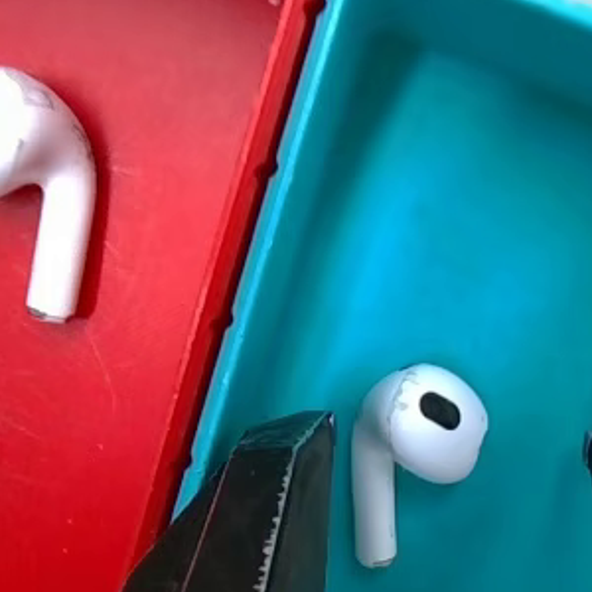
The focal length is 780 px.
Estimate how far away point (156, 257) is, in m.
0.108
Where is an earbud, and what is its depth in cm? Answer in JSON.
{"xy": [421, 423], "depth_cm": 10.3}
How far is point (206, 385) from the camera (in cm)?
8.0
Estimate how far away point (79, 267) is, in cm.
10.5
